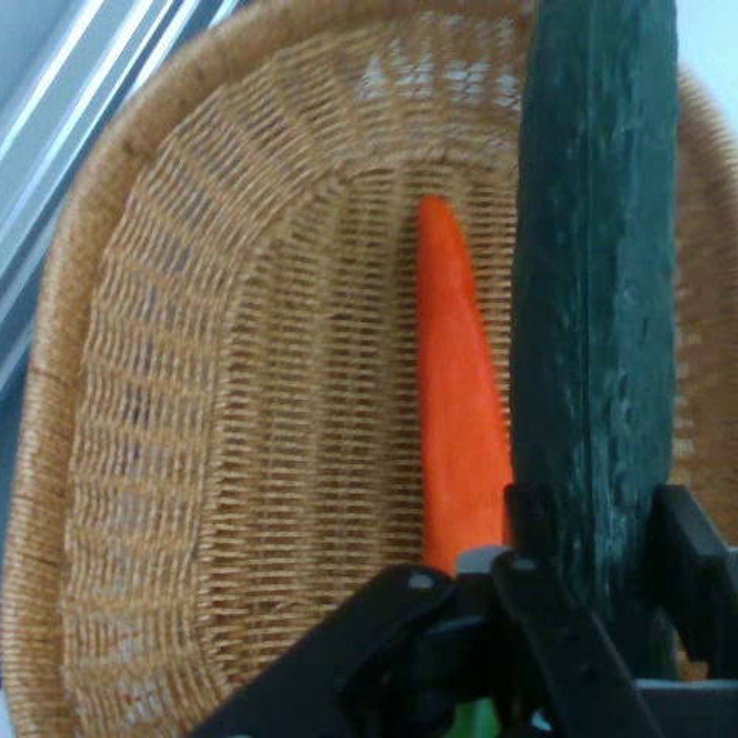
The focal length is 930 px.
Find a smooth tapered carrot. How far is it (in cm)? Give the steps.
Pixel: (463, 429)
Edge pixels: (418, 384), (495, 382)
Size in the image = √((495 − 418)² + (384 − 382)²) = 77 px
Real size ≈ 3.0 cm
Distance = focal length × real size ÷ size in the image = 930 × 3.0 ÷ 77 = 36.2 cm
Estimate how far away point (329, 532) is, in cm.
37.6
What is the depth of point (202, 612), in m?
0.366
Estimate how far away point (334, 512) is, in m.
0.377
